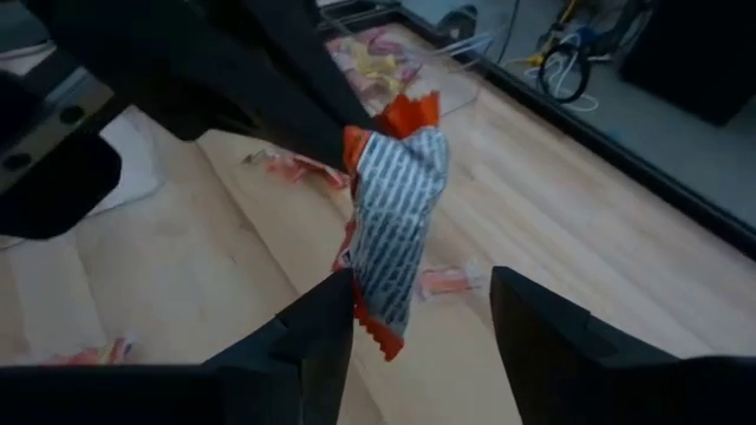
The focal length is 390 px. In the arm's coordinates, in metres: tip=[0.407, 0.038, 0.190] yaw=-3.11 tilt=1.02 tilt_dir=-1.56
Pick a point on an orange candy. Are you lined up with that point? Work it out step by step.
Orange candy: at (396, 224)
Where the gripper would land if it went straight down: (417, 279)
Error right in the image ≈ -0.008 m
Error up in the image ≈ 0.001 m
Image right, in the arm's axes = (cos(yaw), sin(yaw)) = (cos(-3.11), sin(-3.11)) = (-1.000, -0.032)
Image up, in the arm's axes = (-sin(yaw), cos(yaw)) = (0.032, -1.000)
Move = error right × image right + error up × image up = -0.008 × (-1.000, -0.032) + 0.001 × (0.032, -1.000) = (0.008, -0.001) m
New position = tip + move = (0.407, 0.038) + (0.008, -0.001) = (0.415, 0.037) m
Length of the move = √(0.008² + (-0.001)²) = 0.008 m
Lined up (within 0.02 m)? 0.008 < 0.02, so yes
